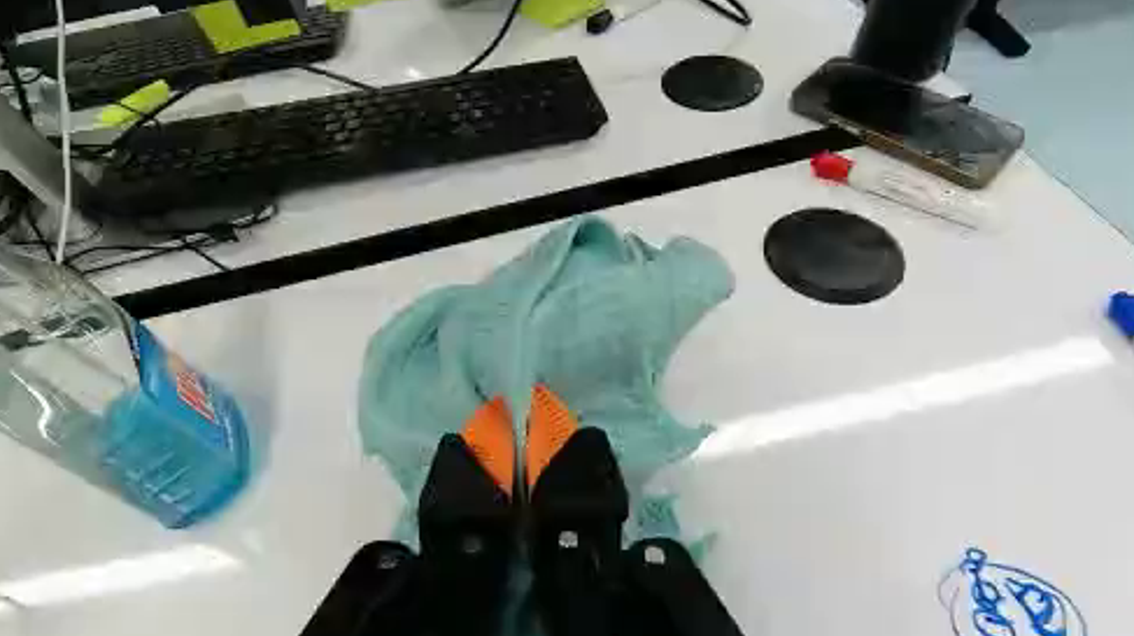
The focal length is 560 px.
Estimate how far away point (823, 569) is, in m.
0.273
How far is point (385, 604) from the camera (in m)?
0.115
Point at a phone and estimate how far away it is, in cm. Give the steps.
Pixel: (925, 129)
Edges: (812, 77), (1005, 163)
Apparent span = √((1005 − 812)² + (163 − 77)²) = 211 px
Real span ≈ 15.9 cm
Distance from the camera = focal length × real span ÷ apparent span = 560 × 15.9 ÷ 211 = 42.2 cm
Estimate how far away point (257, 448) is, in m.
0.347
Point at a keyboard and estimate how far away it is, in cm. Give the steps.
Pixel: (231, 159)
Edges: (100, 183), (598, 96)
Apparent span = √((598 − 100)² + (183 − 96)²) = 506 px
Real span ≈ 42.7 cm
Distance from the camera = focal length × real span ÷ apparent span = 560 × 42.7 ÷ 506 = 47.3 cm
